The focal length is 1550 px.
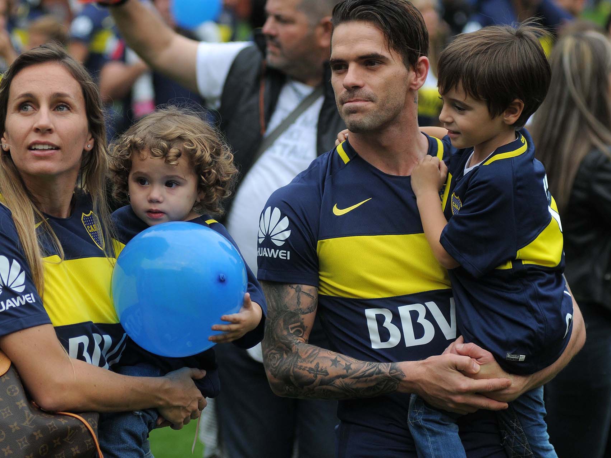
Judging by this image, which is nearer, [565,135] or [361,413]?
[361,413]

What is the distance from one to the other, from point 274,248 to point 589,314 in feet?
11.1

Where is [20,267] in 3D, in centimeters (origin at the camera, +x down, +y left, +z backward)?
(12, 89, -485)

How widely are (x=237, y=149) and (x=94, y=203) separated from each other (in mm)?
2597

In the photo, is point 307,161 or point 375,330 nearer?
point 375,330

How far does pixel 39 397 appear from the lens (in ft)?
15.7

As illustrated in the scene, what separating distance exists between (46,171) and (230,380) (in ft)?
10.4

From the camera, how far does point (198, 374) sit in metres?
5.74

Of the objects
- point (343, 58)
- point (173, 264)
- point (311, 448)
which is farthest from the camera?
point (311, 448)

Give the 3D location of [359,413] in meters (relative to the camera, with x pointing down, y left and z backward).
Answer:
(0.69, -0.20, -5.74)

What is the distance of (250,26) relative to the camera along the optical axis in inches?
868

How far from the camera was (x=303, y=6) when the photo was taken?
8.45 m

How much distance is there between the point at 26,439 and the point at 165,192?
136 cm

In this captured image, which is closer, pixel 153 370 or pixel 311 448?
pixel 153 370

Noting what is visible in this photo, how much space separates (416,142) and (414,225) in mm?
545

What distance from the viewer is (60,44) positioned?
636cm

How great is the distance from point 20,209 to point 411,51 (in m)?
1.75

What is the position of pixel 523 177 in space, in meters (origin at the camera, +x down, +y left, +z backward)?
(-0.18, -0.75, -5.31)

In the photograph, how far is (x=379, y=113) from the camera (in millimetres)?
5815

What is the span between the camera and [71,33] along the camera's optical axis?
17401 mm

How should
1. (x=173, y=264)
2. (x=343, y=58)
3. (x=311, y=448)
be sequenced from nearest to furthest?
(x=173, y=264) → (x=343, y=58) → (x=311, y=448)

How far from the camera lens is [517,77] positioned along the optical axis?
5.37m

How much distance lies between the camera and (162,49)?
9072 mm
